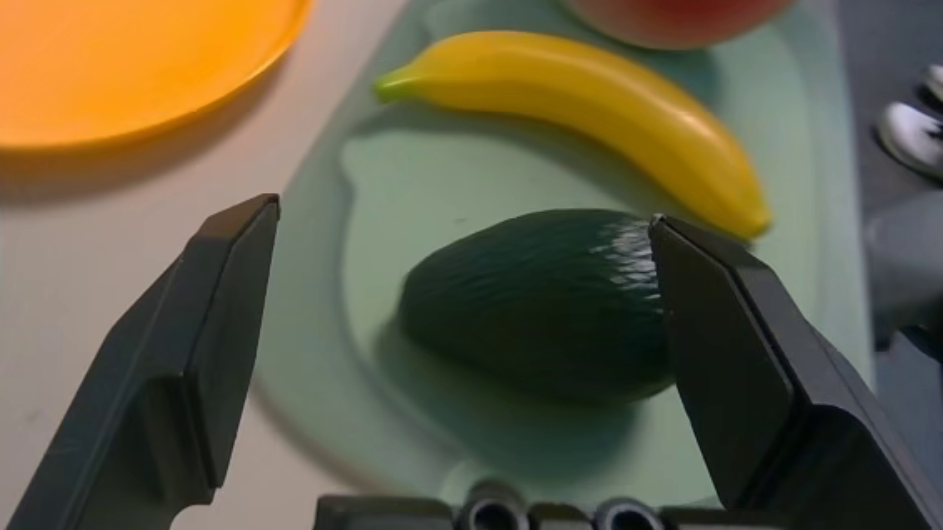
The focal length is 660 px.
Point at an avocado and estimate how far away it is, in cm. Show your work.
Location: (542, 300)
Edge pixels: (516, 218), (542, 397)
Span in the image = √((542 - 516)² + (397 - 218)²) = 181 px
True span ≈ 5.0 cm
Depth = focal length × true span / span in the image = 660 × 5.0 / 181 = 18.2 cm
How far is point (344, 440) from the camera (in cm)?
20.2
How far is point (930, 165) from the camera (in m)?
1.207
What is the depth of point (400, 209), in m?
0.254
